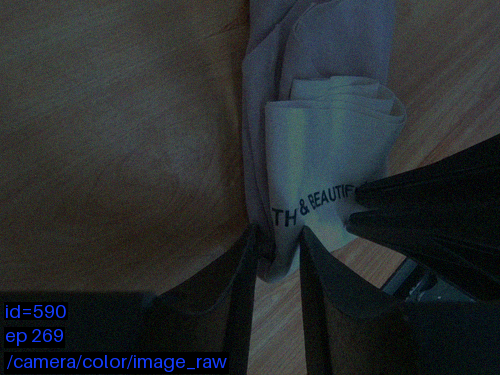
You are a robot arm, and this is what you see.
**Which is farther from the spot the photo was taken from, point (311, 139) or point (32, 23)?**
point (311, 139)

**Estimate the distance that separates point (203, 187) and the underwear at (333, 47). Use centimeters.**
approximately 8.6 centimeters

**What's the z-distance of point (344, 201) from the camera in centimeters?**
approximately 15.7 centimeters

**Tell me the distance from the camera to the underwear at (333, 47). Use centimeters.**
approximately 15.1 centimeters

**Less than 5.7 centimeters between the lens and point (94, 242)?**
no

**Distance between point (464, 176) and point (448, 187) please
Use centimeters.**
approximately 0.8 centimeters

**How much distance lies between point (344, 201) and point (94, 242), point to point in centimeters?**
approximately 10.5 centimeters

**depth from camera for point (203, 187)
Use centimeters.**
approximately 13.7 centimeters

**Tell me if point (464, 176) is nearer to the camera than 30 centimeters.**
yes

